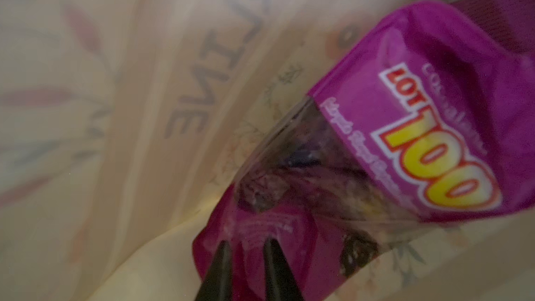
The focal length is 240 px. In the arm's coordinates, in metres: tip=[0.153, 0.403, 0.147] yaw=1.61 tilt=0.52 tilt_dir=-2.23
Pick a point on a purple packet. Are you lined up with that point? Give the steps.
Purple packet: at (430, 133)
Going straight down, the gripper lands at: (245, 253)
Offset right in the picture ~ 0.057 m
Offset up in the picture ~ 0.050 m
Picture right, in the arm's axes = (cos(yaw), sin(yaw)) = (cos(1.61), sin(1.61)) = (-0.039, 0.999)
Picture up, in the arm's axes = (-sin(yaw), cos(yaw)) = (-0.999, -0.039)
Move = offset right * picture right + offset up * picture up = 0.057 * (-0.039, 0.999) + 0.050 * (-0.999, -0.039) = (-0.052, 0.055) m
New position = tip + move = (0.153, 0.403) + (-0.052, 0.055) = (0.101, 0.458) m
Length of the move = sqrt((-0.052)**2 + 0.055**2) = 0.076 m
Lined up (within 0.02 m)? 0.076 >= 0.02, so no
